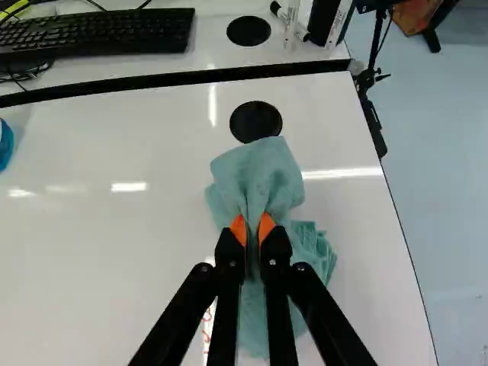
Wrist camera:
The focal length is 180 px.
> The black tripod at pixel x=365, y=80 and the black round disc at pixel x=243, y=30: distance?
0.697 metres
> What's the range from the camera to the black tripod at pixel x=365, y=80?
0.800 metres
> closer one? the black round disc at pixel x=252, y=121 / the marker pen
the black round disc
